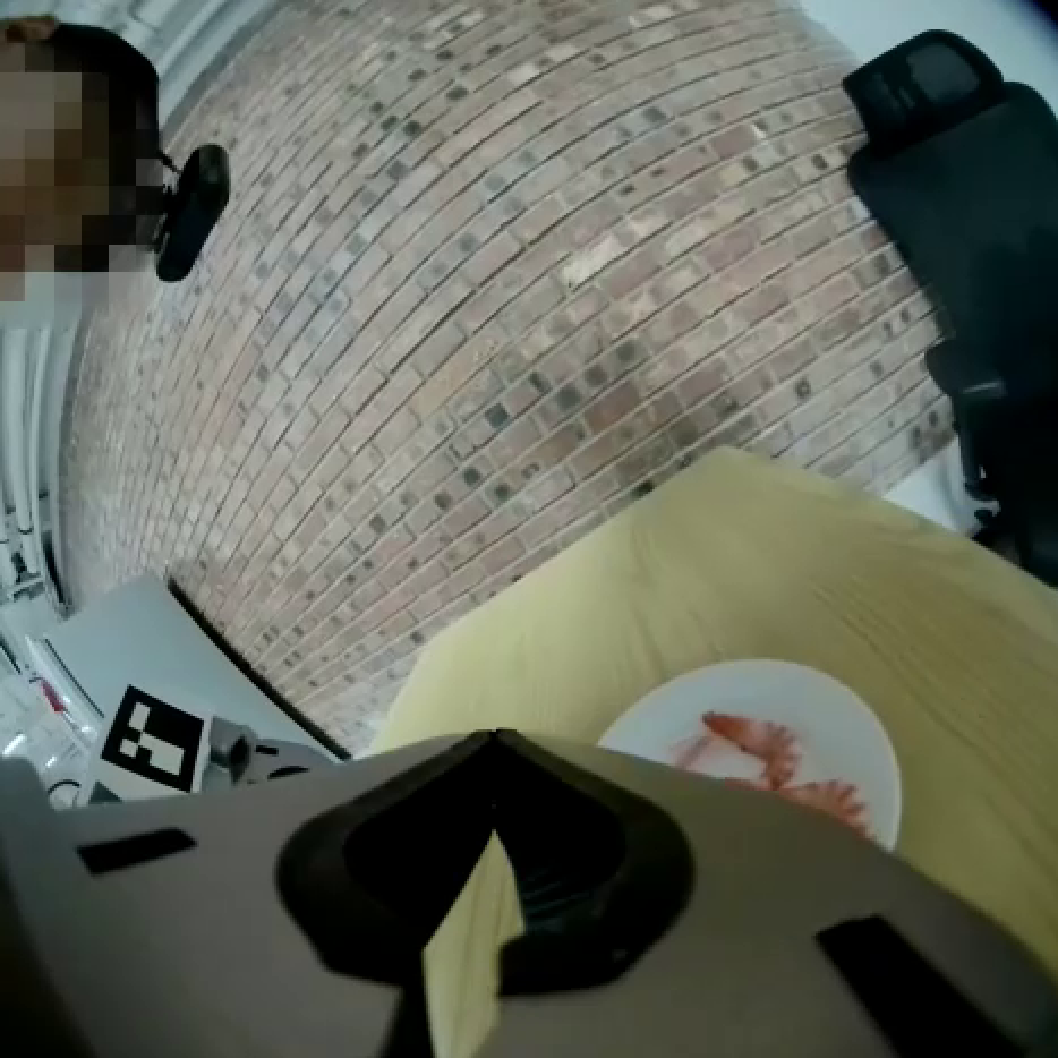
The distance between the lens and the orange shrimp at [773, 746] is 114 millimetres.
